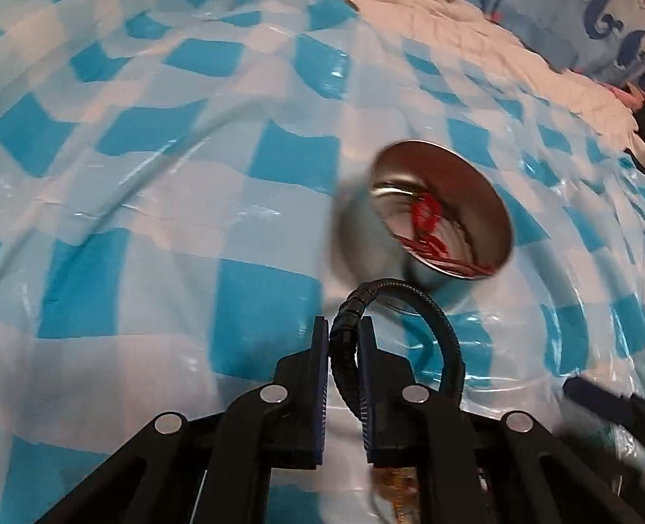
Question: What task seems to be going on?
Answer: Moving a black braided band, perhaps into the cup.

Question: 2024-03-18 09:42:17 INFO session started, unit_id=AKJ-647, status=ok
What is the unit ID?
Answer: AKJ-647

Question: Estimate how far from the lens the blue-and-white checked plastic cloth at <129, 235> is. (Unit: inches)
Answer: 6

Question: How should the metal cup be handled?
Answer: Keep it upright to avoid spilling.

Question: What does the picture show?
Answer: A black gripper holds a looped black braided band near a metal cup with red items inside, over a blue-and-white checked plastic cloth.

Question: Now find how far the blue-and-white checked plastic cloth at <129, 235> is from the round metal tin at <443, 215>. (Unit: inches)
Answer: 8

